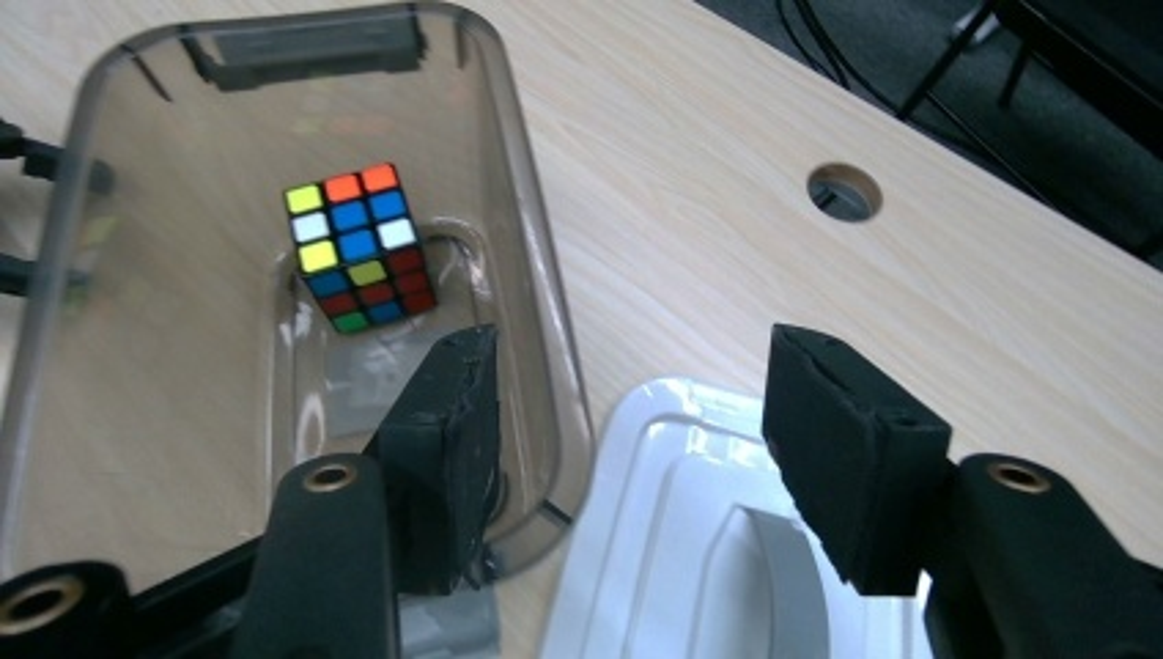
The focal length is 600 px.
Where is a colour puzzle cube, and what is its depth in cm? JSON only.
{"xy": [352, 229], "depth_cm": 28.4}
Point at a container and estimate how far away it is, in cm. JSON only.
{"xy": [190, 383], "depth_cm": 27.0}
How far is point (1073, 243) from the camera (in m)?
0.379
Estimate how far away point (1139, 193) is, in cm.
118.9
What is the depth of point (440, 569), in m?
0.075
